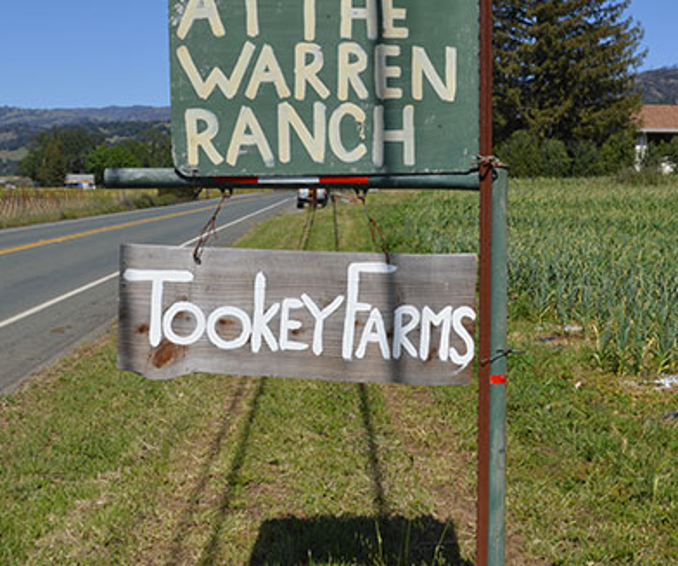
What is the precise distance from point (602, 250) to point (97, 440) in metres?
7.70

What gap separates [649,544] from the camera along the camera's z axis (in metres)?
3.64

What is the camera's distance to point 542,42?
5327 centimetres

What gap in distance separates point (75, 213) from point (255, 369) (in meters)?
35.4

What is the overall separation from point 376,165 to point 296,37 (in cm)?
47

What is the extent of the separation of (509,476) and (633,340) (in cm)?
221

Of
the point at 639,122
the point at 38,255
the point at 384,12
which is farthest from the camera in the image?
the point at 639,122

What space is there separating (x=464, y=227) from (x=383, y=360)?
12848 millimetres

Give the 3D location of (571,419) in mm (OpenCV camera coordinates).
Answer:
(1551, 906, 5200)

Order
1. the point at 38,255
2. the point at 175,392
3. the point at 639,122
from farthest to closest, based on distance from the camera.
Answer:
1. the point at 639,122
2. the point at 38,255
3. the point at 175,392

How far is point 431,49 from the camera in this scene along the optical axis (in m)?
2.28

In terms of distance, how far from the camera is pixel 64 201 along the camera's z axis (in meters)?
37.2

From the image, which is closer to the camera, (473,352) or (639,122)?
(473,352)

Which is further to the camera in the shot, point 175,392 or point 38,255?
point 38,255

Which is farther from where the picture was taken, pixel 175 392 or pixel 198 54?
pixel 175 392

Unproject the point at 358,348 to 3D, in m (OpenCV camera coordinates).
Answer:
(0.06, 0.21, 2.44)

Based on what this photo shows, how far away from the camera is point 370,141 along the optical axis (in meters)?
2.31

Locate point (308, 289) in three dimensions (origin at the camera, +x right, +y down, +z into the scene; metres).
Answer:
(-0.10, 0.02, 2.44)

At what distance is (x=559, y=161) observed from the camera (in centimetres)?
4931

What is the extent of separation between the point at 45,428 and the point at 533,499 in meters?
3.24

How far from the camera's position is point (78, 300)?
36.0ft

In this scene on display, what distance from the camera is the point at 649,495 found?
4.11 meters

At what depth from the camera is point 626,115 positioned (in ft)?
179
